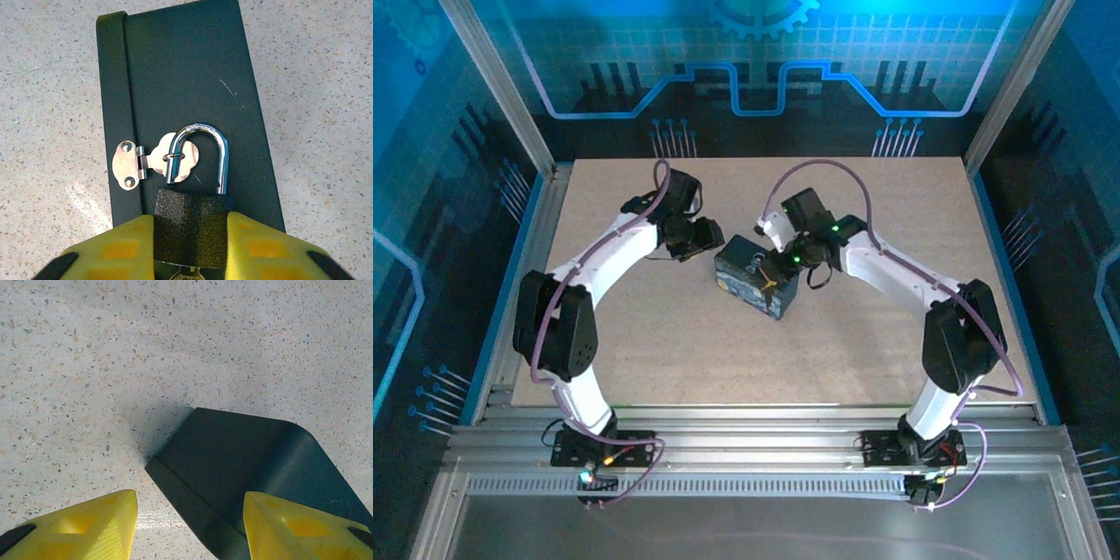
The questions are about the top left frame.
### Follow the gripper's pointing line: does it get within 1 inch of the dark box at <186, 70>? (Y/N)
N.

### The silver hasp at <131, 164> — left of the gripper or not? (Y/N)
Y.

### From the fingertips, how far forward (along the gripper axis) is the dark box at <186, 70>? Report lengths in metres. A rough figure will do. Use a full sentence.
Ignoring sideways offset, the dark box at <186, 70> is ahead of the fingertips along the tool axis by 0.05 metres.

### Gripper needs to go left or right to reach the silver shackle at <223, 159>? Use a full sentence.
Measured against the claw, the silver shackle at <223, 159> lies right.

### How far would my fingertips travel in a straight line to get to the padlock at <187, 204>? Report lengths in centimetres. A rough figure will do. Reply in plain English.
Straight-line range from the fingertips to the padlock at <187, 204>: 1 centimetre.

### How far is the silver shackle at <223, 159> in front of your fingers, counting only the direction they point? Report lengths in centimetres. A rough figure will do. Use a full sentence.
Along the tool axis, the silver shackle at <223, 159> sits beyond the tool tip by 2 centimetres.

